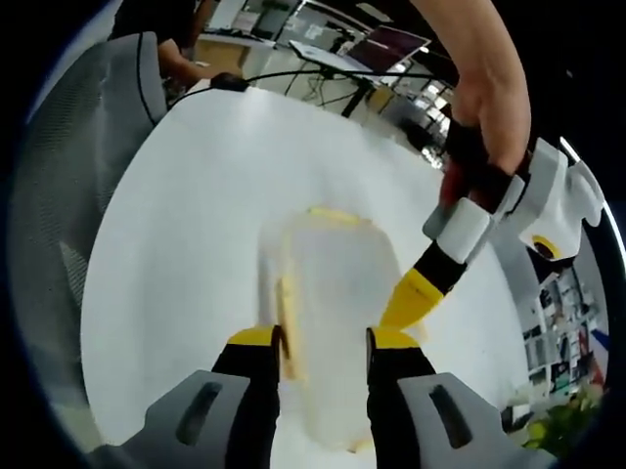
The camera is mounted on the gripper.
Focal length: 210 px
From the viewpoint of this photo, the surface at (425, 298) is 105 millimetres away.
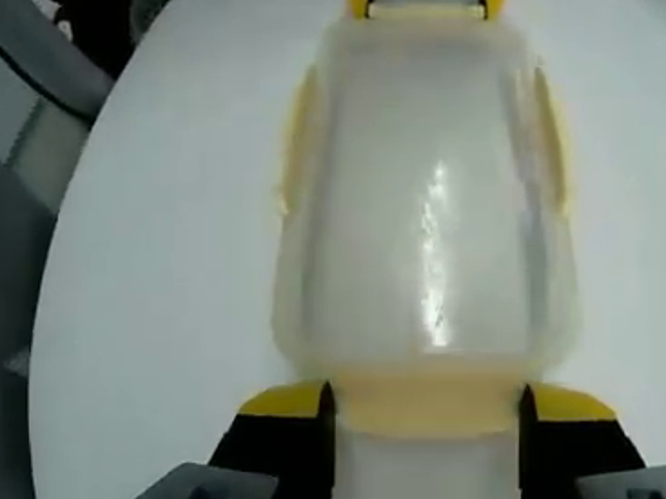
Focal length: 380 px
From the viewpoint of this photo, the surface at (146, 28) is 509 millimetres away.
